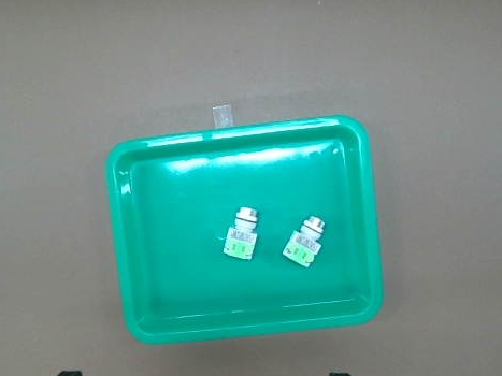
Across, is the green tray seen at <178, 187> bigger than 18 centimetres? Answer: Yes
From this vantage point, how far off is the green tray seen at <178, 187>? No need to be exact. Don't use digits. Answer: Fifty-five centimetres
